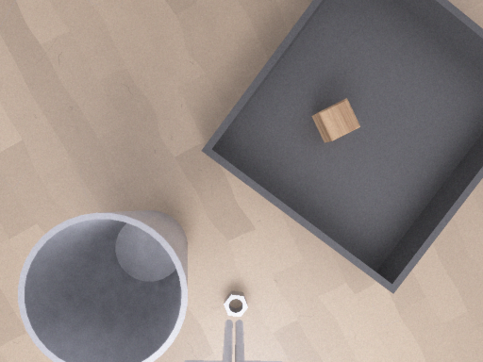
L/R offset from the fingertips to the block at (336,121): Right: 2.7in.
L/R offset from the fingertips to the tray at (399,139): Right: 4.9in.
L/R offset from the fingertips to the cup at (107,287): Left: 3.4in.
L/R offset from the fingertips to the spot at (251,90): Right: 0.4in.
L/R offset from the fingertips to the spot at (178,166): Left: 1.7in.
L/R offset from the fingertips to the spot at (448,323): Right: 6.7in.
